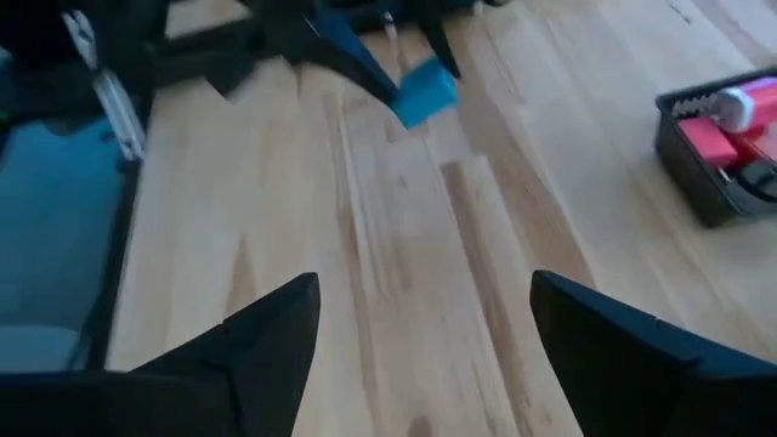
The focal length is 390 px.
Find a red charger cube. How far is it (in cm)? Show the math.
Position in the image: (713, 146)
Edges: (692, 118), (727, 165)
Size in the image = √((727 - 692)² + (165 - 118)²) = 59 px
Actual size ≈ 4.5 cm
Depth = focal length · actual size / size in the image = 390 · 4.5 / 59 = 29.7 cm
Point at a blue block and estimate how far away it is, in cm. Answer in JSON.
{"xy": [427, 89], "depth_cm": 21.7}
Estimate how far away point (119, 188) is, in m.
0.433
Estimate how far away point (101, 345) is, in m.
0.339
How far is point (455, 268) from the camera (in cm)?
32.3
